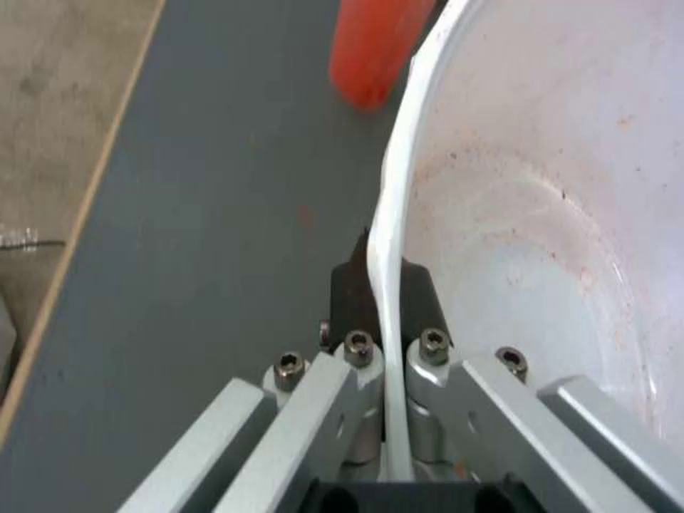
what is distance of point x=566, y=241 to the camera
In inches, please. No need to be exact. 7
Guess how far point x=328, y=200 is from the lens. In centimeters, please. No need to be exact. 26
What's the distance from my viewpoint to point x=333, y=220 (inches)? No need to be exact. 10
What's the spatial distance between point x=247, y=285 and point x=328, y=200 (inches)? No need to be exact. 3
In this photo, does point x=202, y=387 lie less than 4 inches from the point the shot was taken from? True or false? False.
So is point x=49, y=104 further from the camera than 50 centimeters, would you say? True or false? True.
